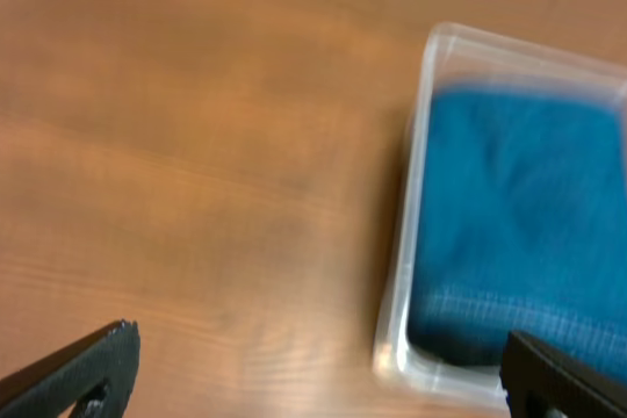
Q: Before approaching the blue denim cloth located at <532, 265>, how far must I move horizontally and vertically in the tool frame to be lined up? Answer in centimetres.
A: 18.4 right / 11.2 down
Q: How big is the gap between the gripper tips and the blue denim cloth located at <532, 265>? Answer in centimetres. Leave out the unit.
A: 29.2
